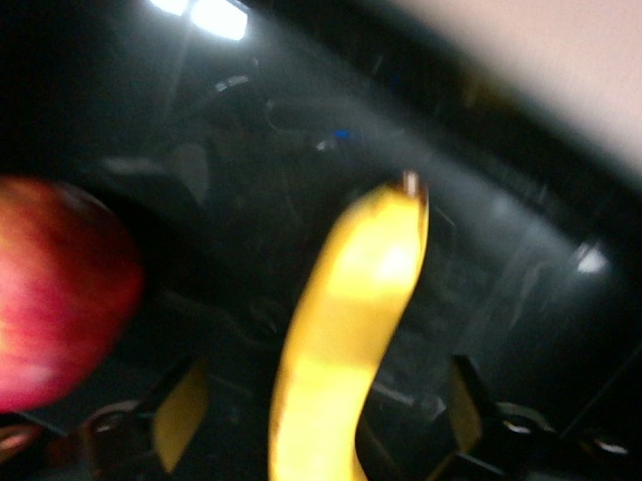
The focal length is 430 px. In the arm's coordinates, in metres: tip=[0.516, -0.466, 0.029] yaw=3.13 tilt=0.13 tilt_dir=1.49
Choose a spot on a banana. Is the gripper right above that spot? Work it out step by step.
Banana: at (356, 294)
Spot straight below the gripper: (327, 381)
Offset right in the picture ≈ 0.013 m
Offset up in the picture ≈ 0.038 m
Picture right, in the arm's axes = (cos(yaw), sin(yaw)) = (cos(3.13), sin(3.13)) = (-1.000, 0.012)
Picture up, in the arm's axes = (-sin(yaw), cos(yaw)) = (-0.012, -1.000)
Move = offset right · picture right + offset up · picture up = 0.013 · (-1.000, 0.012) + 0.038 · (-0.012, -1.000) = (-0.013, -0.038) m
New position = tip + move = (0.516, -0.466) + (-0.013, -0.038) = (0.503, -0.504) m
Length of the move = √((-0.013)² + (-0.038)²) = 0.040 m
Lined up (within 0.02 m)? 0.040 ≥ 0.02, so no
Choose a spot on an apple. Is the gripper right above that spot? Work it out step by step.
Apple: at (68, 275)
Spot straight below the gripper: (327, 381)
Offset right in the picture ≈ -0.077 m
Offset up in the picture ≈ 0.051 m
Picture right, in the arm's axes = (cos(yaw), sin(yaw)) = (cos(3.13), sin(3.13)) = (-1.000, 0.012)
Picture up, in the arm's axes = (-sin(yaw), cos(yaw)) = (-0.012, -1.000)
Move = offset right · picture right + offset up · picture up = -0.077 · (-1.000, 0.012) + 0.051 · (-0.012, -1.000) = (0.076, -0.052) m
New position = tip + move = (0.516, -0.466) + (0.076, -0.052) = (0.592, -0.518) m
Length of the move = √(0.076² + (-0.052)²) = 0.092 m
Lined up (within 0.02 m)? 0.092 ≥ 0.02, so no
